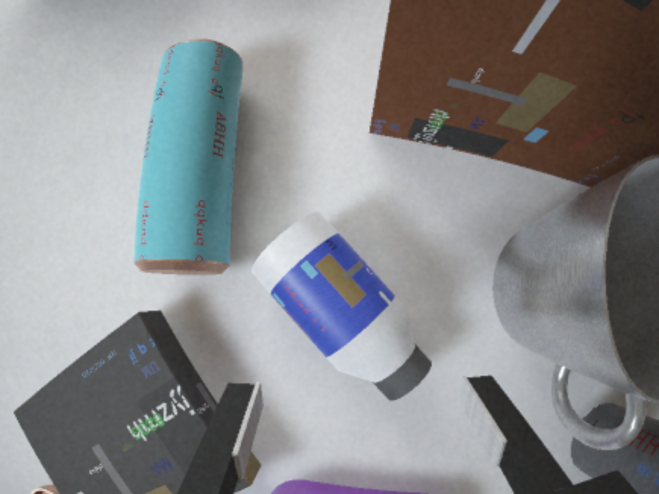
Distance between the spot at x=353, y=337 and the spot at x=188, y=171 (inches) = 4.4 inches
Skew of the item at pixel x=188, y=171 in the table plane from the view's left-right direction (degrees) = 90°
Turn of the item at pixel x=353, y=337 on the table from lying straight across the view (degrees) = 48°
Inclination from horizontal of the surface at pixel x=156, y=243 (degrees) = 4°
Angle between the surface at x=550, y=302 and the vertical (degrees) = 3°
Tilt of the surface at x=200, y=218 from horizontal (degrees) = 44°
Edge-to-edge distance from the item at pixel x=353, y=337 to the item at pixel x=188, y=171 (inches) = 0.6 inches
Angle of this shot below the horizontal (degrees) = 82°
